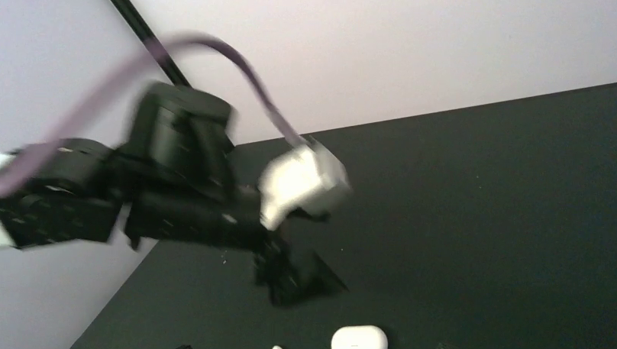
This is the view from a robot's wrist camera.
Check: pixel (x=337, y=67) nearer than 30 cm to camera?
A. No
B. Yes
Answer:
A
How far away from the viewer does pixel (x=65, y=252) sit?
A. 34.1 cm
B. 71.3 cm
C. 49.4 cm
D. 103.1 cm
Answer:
B
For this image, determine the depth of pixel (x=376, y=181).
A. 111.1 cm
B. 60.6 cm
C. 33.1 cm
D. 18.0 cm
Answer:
B
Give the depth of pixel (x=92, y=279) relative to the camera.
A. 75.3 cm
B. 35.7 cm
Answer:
A
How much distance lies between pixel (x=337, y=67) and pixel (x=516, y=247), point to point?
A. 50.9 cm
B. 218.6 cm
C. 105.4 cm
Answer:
A
